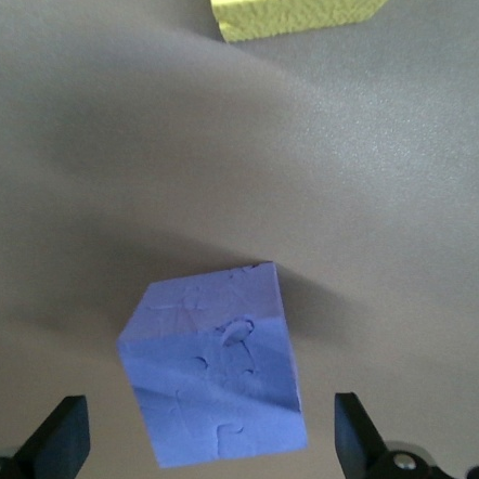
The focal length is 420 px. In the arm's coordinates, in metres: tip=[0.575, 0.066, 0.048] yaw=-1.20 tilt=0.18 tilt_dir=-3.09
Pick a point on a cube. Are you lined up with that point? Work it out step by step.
Cube: at (216, 375)
Spot straight below the gripper: (212, 399)
Offset right in the image ≈ 0.003 m
Offset up in the image ≈ 0.015 m
Image right, in the arm's axes = (cos(yaw), sin(yaw)) = (cos(-1.20), sin(-1.20)) = (0.362, -0.932)
Image up, in the arm's axes = (-sin(yaw), cos(yaw)) = (0.932, 0.362)
Move = offset right * image right + offset up * image up = 0.003 * (0.362, -0.932) + 0.015 * (0.932, 0.362) = (0.015, 0.003) m
Goal = tip + move = (0.575, 0.066) + (0.015, 0.003) = (0.590, 0.069) m
Distance to move = sqrt(0.015^2 + 0.003^2) = 0.015 m
Lined up (within 0.02 m)? 0.015 < 0.02, so yes
